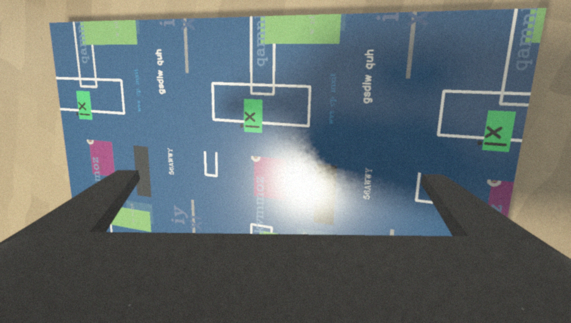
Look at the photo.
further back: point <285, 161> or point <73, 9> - Point <73, 9>.
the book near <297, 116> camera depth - 7 inches.
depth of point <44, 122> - 9 inches.
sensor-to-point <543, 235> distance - 6 inches.
